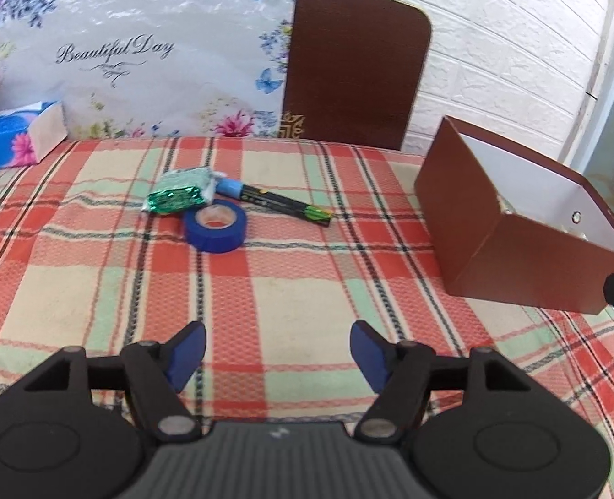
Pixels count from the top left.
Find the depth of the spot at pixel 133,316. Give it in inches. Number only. 8.9
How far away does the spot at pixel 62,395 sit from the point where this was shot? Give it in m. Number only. 0.057
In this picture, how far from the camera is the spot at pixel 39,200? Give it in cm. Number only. 28.7
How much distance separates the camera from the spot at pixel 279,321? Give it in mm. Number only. 254
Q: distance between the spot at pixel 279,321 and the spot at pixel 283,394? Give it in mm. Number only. 61
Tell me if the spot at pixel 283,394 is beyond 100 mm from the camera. Yes
